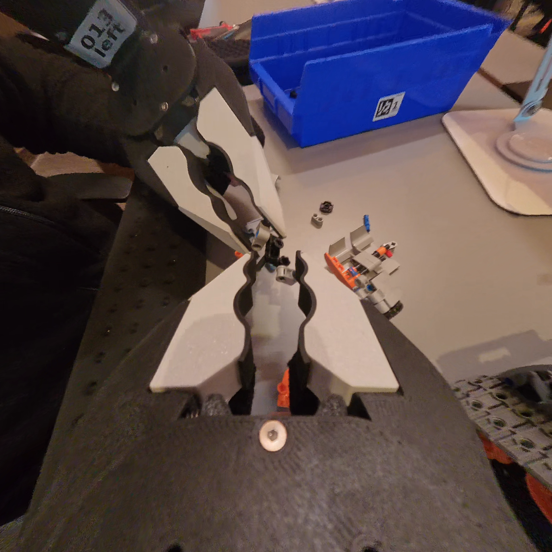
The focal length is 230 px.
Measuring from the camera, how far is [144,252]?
0.235 metres

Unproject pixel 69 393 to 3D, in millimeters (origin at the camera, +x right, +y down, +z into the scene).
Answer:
(-154, 87, 172)

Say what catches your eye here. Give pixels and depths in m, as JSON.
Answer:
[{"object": "table", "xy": [388, 185], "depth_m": 0.298}, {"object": "loose grey connector", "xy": [283, 273], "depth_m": 0.142}, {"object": "blue bin", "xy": [358, 74], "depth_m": 0.280}, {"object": "grey-orange sub-assembly", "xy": [361, 268], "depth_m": 0.226}]

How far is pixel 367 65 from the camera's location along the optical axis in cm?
27.4

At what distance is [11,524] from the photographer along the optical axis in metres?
0.286

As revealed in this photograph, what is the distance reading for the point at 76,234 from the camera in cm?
21.9

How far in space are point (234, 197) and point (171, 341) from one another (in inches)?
10.20

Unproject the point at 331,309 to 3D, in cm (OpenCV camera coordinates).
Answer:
(2.1, 1.3, 8.9)

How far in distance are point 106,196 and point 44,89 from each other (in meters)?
0.276

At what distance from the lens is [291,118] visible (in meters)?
0.304

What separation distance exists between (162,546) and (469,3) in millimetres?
3237

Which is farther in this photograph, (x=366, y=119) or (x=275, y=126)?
(x=275, y=126)

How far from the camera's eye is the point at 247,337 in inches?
3.04

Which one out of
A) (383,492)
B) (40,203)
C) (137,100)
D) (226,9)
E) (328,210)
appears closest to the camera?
(383,492)

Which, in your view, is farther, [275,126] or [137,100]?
[275,126]

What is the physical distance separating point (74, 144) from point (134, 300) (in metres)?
0.243

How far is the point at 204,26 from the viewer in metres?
0.740

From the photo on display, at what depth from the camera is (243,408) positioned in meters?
0.178
